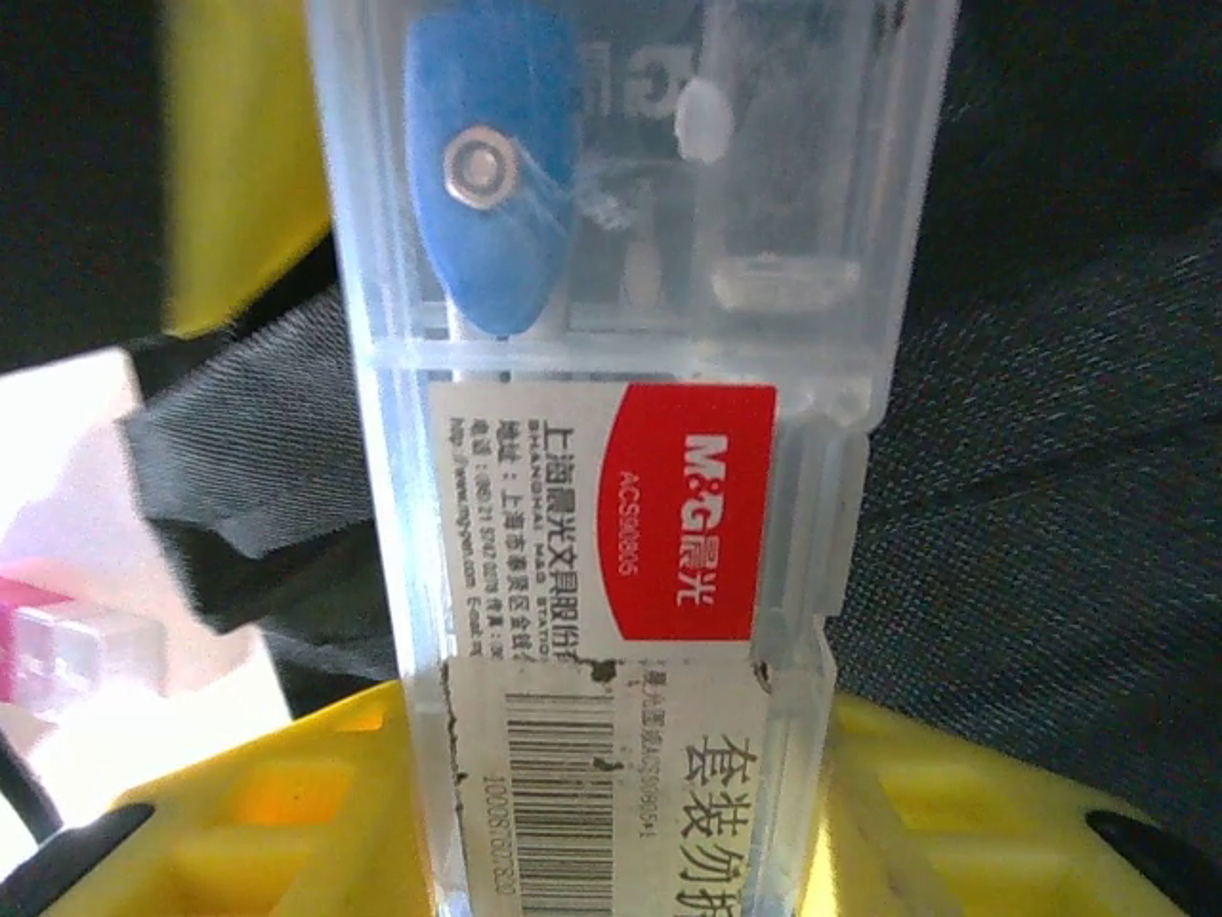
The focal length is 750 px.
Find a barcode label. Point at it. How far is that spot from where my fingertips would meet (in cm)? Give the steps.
Where the fingertips would meet: at (617, 727), depth ≈ 9.4 cm
Barcode label: at (562, 734), depth ≈ 7.2 cm
Forward = object depth - fingertip depth = 7.2 - 9.4 = -2.2 cm
Right of the fingertips ≈ -0.6 cm
Down from the fingertips ≈ -0.7 cm
Total distance = √(forward² + right² + down²) = √((-2.2)² + (-0.6)² + (-0.7)²) = 2.4 cm
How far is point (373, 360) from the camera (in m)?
0.062
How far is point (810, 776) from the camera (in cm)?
7.3
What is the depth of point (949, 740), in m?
0.075
